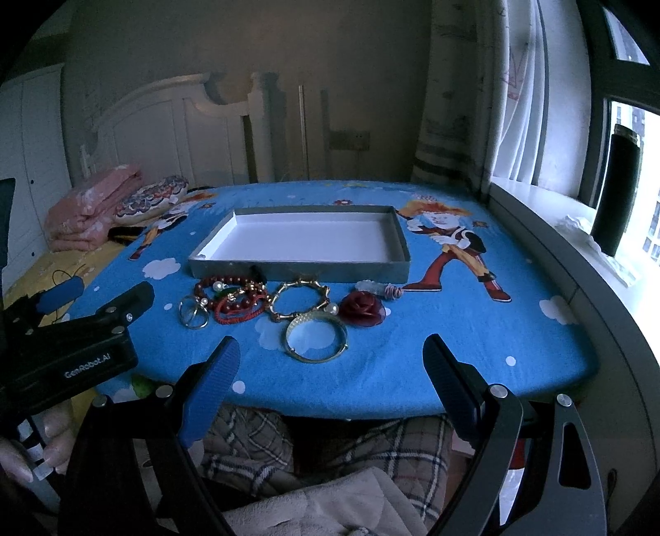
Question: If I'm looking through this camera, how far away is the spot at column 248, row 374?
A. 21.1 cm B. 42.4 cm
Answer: A

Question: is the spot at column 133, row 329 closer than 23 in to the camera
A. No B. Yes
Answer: B

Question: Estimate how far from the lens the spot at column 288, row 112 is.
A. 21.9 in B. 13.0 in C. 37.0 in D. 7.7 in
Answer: C

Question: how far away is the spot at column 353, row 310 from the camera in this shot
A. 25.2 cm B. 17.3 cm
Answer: A

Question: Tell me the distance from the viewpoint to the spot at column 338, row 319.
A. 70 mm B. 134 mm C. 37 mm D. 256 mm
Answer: D

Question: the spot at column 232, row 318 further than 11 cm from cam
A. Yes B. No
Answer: A

